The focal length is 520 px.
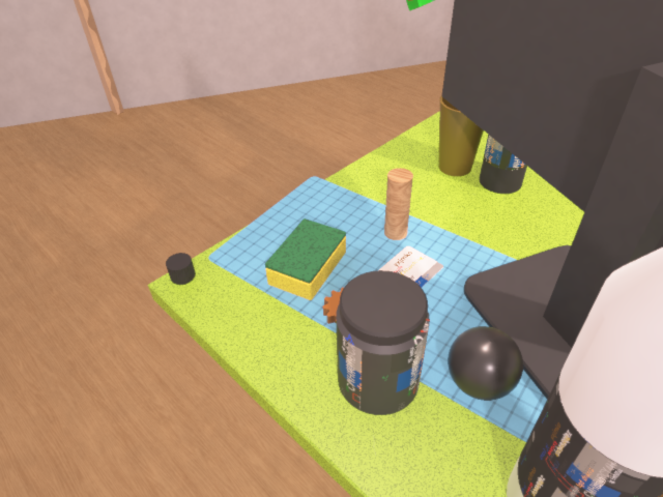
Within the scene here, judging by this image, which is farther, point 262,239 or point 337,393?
point 262,239

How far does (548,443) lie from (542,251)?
1.128 feet

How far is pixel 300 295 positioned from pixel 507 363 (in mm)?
234

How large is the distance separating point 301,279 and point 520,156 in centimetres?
26.7

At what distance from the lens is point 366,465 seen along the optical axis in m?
0.442

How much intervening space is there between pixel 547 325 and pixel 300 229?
0.292 meters

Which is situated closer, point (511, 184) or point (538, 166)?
point (538, 166)

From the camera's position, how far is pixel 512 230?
2.165 feet

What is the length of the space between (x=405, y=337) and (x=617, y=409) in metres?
0.164

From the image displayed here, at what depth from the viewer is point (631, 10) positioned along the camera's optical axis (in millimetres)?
383

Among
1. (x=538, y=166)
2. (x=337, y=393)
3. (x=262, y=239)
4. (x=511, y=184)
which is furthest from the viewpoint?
(x=511, y=184)

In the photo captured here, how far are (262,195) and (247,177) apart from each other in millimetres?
154

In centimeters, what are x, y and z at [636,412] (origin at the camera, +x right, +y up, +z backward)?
(15.1, -8.1, -25.5)

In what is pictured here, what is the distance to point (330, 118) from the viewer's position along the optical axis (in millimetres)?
2643

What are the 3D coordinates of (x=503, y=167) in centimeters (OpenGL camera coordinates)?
(23.0, 10.8, -68.8)

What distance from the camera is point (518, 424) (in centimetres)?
46.5

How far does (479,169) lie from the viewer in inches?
29.98

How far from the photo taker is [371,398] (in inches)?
17.73

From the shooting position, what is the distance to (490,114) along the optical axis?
575 mm

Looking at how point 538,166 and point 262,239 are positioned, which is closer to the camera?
point 538,166

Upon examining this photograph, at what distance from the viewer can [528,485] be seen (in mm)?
369

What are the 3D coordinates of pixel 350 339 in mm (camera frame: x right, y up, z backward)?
(15, -73, -414)

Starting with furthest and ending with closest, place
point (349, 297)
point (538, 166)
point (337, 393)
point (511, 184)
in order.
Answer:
1. point (511, 184)
2. point (538, 166)
3. point (337, 393)
4. point (349, 297)
